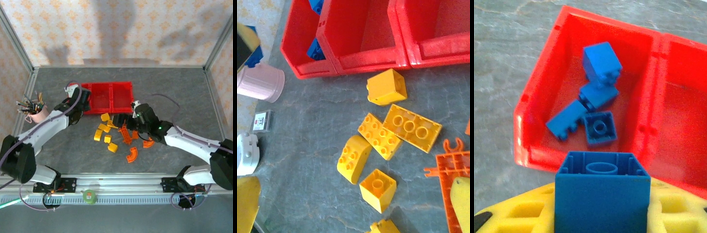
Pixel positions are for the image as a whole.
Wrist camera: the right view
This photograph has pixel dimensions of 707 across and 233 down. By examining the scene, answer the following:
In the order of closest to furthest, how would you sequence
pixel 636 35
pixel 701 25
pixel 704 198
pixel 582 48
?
pixel 704 198
pixel 636 35
pixel 582 48
pixel 701 25

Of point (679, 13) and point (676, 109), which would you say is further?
point (679, 13)

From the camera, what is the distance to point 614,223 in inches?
2.47

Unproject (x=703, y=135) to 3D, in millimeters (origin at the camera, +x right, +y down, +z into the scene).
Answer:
(159, 26, 258)

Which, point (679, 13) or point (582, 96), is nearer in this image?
point (582, 96)

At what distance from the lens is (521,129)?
0.600 ft

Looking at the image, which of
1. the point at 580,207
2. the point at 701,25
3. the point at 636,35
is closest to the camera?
the point at 580,207

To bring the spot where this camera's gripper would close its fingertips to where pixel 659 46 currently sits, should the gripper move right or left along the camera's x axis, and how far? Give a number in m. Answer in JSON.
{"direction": "right", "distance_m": 0.072}

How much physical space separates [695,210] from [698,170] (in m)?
0.216

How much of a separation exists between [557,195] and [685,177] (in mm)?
227

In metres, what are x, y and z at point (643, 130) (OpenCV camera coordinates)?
(0.049, 0.013, 0.176)

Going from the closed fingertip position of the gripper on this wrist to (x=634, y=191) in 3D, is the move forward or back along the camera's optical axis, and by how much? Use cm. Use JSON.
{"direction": "back", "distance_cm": 3.2}

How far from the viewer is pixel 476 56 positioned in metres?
0.284

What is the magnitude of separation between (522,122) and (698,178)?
22.3cm

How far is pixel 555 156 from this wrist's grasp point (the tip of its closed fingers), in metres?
0.113

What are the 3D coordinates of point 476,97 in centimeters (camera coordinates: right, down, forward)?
(-15.2, -2.6, 26.2)

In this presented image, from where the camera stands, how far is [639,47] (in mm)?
235

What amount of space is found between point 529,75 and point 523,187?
0.499 ft

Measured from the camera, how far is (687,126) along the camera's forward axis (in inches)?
10.31

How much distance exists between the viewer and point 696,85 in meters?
0.272

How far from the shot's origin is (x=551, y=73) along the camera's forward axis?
0.217m

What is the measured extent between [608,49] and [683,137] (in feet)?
0.511

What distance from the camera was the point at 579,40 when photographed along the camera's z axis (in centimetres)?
25.2

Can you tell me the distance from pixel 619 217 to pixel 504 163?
0.207 metres

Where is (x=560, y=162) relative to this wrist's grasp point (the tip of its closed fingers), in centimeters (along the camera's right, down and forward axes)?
(-3.7, 1.3, 10.8)

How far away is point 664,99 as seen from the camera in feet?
0.900

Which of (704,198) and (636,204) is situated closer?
(636,204)
